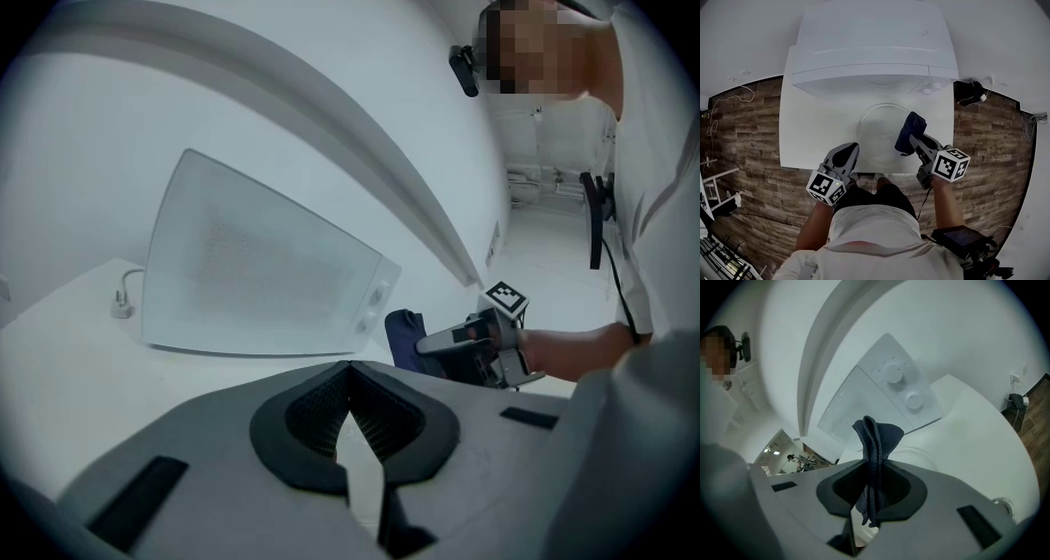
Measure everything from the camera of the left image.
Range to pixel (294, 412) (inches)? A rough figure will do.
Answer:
2 in
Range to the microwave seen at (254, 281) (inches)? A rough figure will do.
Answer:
9 in
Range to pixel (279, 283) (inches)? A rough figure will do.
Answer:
9 in
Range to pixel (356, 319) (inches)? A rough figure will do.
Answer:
15 in
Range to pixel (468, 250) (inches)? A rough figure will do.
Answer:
51 in
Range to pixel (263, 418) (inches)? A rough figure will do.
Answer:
2 in
